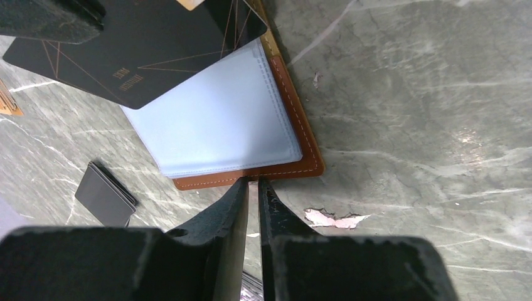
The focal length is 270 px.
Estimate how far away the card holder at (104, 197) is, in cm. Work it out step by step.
Real size ≈ 5.7 cm
Edge pixels: (83, 176), (129, 220)
Size in pixels = sqrt((129 - 83)^2 + (220 - 176)^2) = 64 px
Depth = focal length * real size / size in pixels = 270 * 5.7 / 64 = 24.0 cm
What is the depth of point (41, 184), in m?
0.340
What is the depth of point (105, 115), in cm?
18.8
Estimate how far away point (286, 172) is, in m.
0.135
